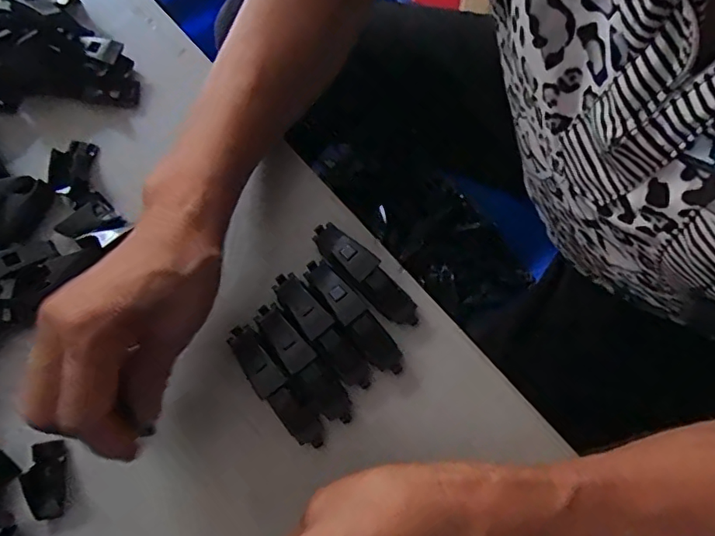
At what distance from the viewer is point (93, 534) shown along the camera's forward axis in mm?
301

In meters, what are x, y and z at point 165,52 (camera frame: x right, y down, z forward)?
(-0.135, -0.152, 0.377)

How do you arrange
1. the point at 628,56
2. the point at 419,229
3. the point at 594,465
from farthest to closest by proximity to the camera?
the point at 419,229, the point at 594,465, the point at 628,56

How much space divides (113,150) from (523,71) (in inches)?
10.42

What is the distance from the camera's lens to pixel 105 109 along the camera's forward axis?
1.194 ft

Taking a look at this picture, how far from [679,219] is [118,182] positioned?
1.062 feet

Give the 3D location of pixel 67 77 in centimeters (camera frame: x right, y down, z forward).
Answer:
(-19.6, -12.9, 36.2)

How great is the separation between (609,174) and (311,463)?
0.220 metres

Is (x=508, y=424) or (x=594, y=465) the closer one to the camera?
(x=594, y=465)

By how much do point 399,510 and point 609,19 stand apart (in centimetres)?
22.7

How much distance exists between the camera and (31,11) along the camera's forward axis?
13.76 inches

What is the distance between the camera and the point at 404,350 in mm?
317

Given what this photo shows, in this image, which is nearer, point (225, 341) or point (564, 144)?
point (564, 144)

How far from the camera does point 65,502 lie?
303mm

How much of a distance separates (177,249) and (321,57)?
0.156 meters

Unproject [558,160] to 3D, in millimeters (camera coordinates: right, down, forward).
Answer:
(106, -56, 278)

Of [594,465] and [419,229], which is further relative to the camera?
[419,229]

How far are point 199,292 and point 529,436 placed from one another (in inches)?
7.66

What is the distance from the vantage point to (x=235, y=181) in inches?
11.67

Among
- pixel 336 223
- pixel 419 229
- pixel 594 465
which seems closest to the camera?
pixel 594 465

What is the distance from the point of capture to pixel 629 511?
23.3 cm

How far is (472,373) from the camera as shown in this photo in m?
0.311

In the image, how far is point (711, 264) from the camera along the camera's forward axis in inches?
8.41
